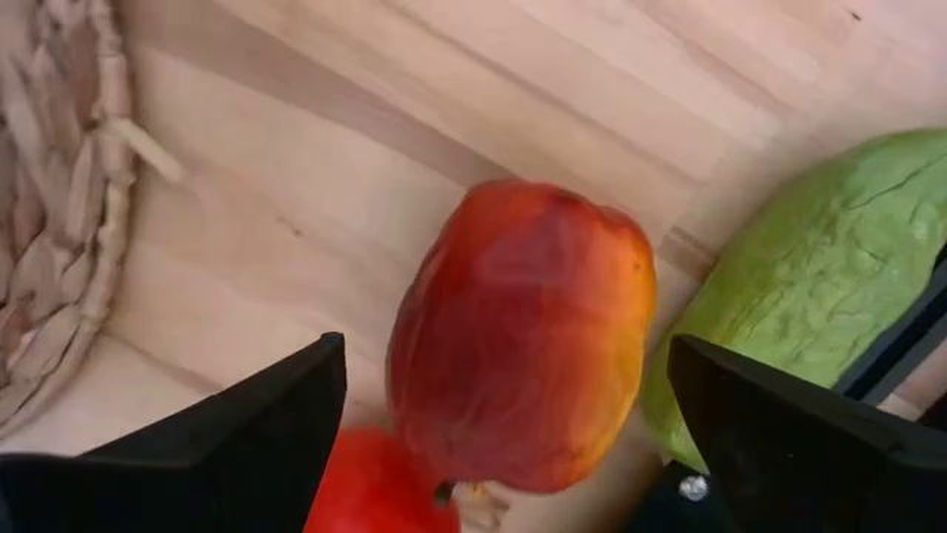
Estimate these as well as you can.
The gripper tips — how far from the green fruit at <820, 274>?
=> around 9.2 centimeters
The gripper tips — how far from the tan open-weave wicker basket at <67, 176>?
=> around 17.0 centimeters
